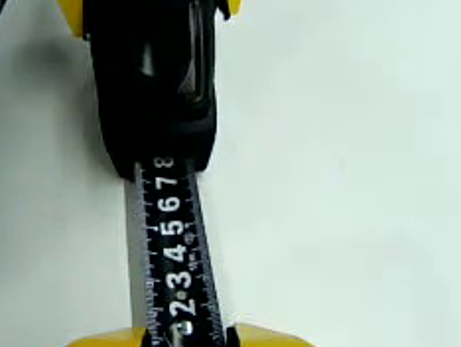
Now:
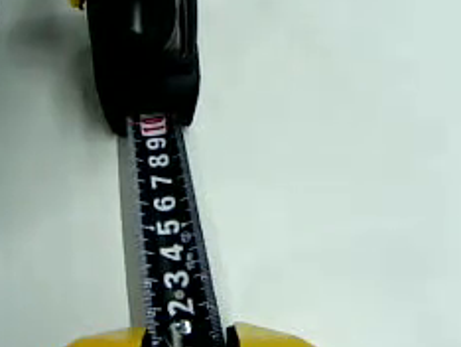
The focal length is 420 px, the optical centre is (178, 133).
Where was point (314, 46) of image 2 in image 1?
[332, 67]
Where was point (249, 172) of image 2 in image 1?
[263, 208]
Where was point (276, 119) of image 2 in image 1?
[293, 149]
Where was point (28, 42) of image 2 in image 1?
[30, 64]
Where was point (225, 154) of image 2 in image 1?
[239, 188]
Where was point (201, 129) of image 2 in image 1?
[216, 163]
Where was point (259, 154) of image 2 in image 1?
[274, 188]
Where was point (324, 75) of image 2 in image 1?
[342, 100]
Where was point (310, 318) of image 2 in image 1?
out of view
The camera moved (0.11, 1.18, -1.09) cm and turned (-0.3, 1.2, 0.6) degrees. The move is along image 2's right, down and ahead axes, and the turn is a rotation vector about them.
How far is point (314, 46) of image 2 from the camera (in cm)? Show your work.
Same point in image 1: (332, 67)
Lens distortion: too large to triangulate
Estimated depth ≈ 23.0 cm
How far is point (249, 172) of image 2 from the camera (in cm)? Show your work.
Same point in image 1: (263, 208)
Lens distortion: small
Without the rotation = (263, 208) rotated by (0.3, -1.2, -0.6) degrees = (255, 205)
Disparity in y = 205 - 172 = 33 px
Pixels from centre = 205 - 133 = 72 px
Depth = (focal length × move down - pixels from centre × move ahead) / disparity = (420 × 1.18 - 72 × (-1.09)) / 33 = (495.6 - (-78.48)) / 33 = 574.08 / 33 = 17.4 cm
